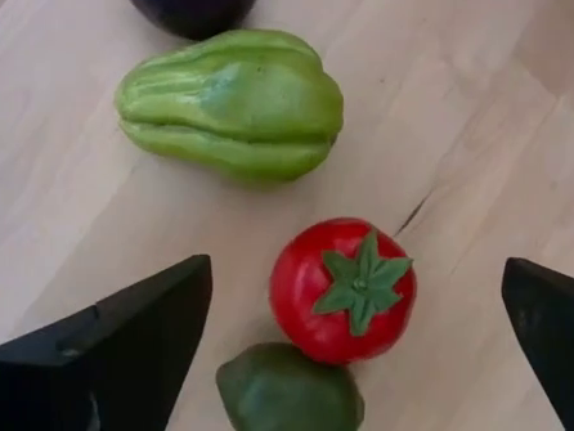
The tomato at pixel (341, 290) has a width of 6.4 cm.
From the lens, the tomato at pixel (341, 290) is about 17.3 cm away.
